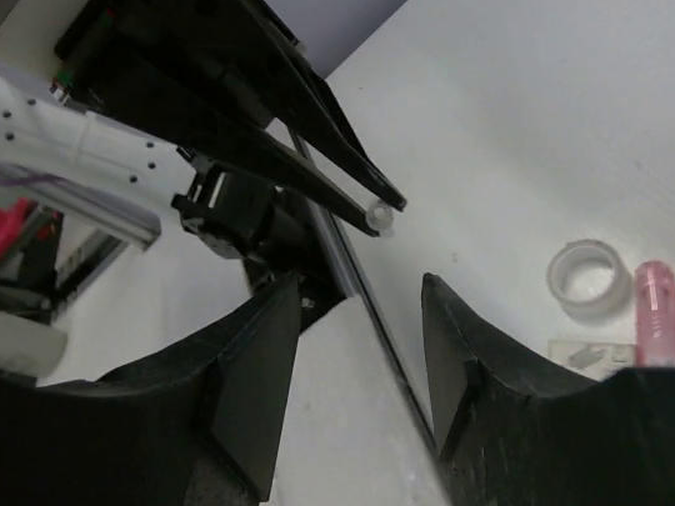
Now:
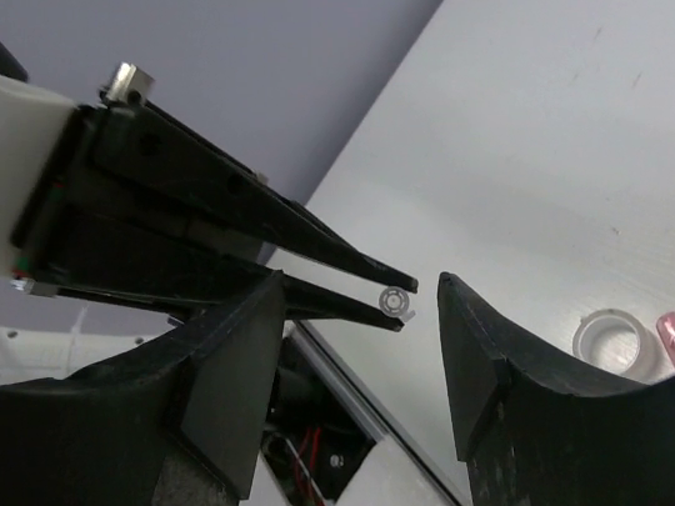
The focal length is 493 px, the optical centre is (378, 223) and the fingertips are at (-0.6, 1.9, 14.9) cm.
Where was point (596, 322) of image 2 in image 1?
[581, 250]
